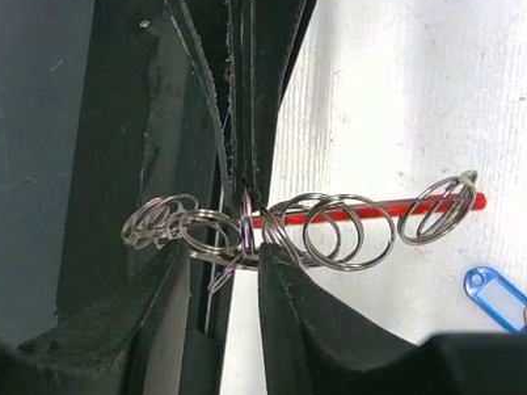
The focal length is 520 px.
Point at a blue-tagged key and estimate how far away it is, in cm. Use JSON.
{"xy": [488, 286], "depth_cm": 30.7}
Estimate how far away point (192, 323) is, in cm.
38.6
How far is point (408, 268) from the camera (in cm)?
32.7
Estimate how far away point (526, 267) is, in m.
0.30
